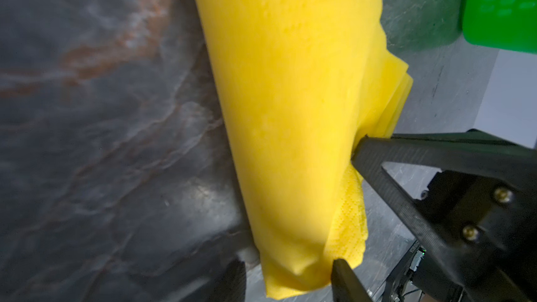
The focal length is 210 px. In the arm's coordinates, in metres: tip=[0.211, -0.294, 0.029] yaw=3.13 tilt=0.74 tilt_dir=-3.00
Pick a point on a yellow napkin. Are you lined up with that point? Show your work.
Yellow napkin: pixel (313, 86)
Going straight down, the gripper lands at: (282, 275)
Gap right in the image ≈ 0.003 m
Gap up in the image ≈ 0.076 m
Image right, in the arm's axes = (cos(yaw), sin(yaw)) = (cos(3.13), sin(3.13)) = (-1.000, 0.012)
Image up, in the arm's axes = (-sin(yaw), cos(yaw)) = (-0.012, -1.000)
Move = gap right × image right + gap up × image up = 0.003 × (-1.000, 0.012) + 0.076 × (-0.012, -1.000) = (-0.004, -0.076) m
New position = tip + move = (0.211, -0.294) + (-0.004, -0.076) = (0.207, -0.370) m
Length of the move = √((-0.004)² + (-0.076)²) = 0.076 m
Lined up (within 0.02 m)? 0.076 ≥ 0.02, so no
